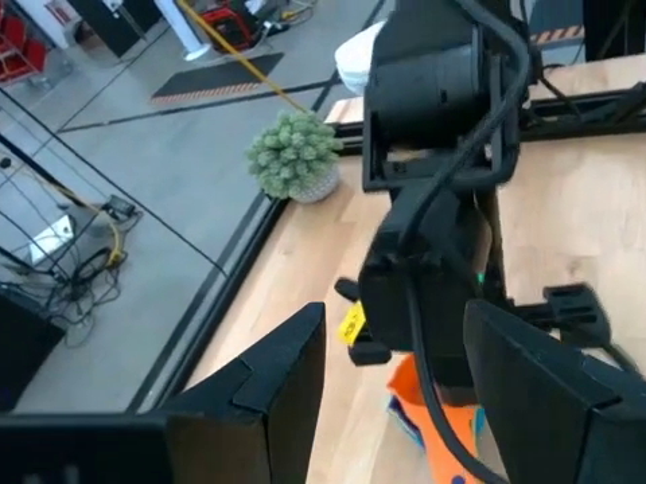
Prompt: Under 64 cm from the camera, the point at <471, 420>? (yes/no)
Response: yes

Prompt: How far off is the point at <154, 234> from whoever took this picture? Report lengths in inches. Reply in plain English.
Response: The distance from the camera to the point at <154, 234> is 106.6 in.

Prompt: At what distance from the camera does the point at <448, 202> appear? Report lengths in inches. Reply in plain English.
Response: The point at <448, 202> appears at a camera distance of 8.4 in.

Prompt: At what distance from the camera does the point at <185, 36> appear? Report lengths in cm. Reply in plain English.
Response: Along the camera's viewing axis, the point at <185, 36> is 448.4 cm out.

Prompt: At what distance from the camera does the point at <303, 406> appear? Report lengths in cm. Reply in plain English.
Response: The distance between the lens and the point at <303, 406> is 7.8 cm.

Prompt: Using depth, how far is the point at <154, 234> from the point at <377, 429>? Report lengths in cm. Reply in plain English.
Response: The direct distance between the point at <154, 234> and the point at <377, 429> works out to 250.6 cm.

